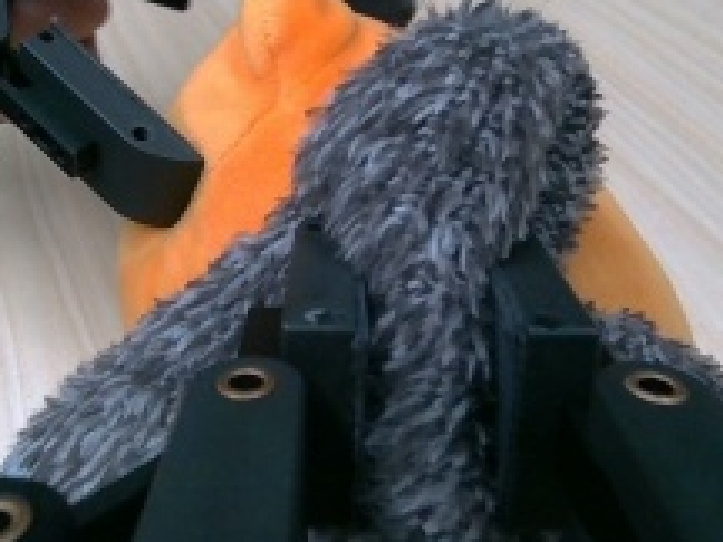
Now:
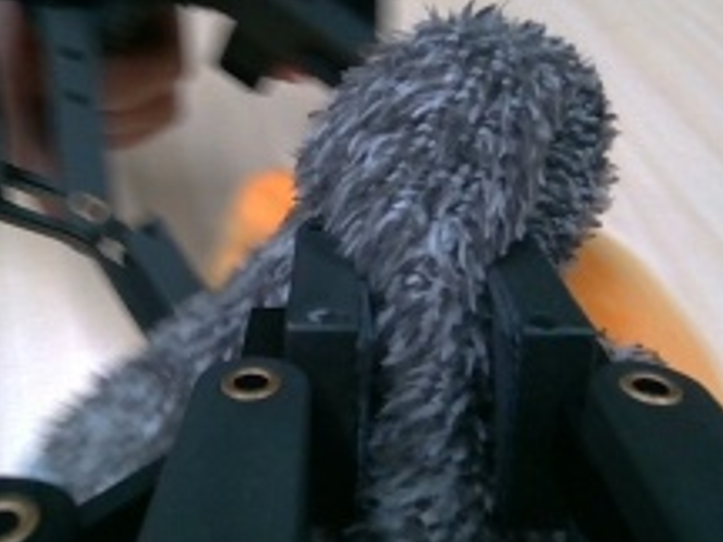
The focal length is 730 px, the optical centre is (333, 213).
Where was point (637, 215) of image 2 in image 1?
hidden
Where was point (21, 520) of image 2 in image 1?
on the gripper
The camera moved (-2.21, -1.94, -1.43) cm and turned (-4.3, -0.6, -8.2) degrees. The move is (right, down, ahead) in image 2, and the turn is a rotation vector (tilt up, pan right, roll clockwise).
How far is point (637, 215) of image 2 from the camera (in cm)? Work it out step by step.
Match in image 1: hidden, so can't triangulate
Depth ≈ 28.7 cm
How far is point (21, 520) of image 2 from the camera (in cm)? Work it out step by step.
Match in image 1: it moves with the camera, so can't triangulate
Depth ≈ 5.7 cm
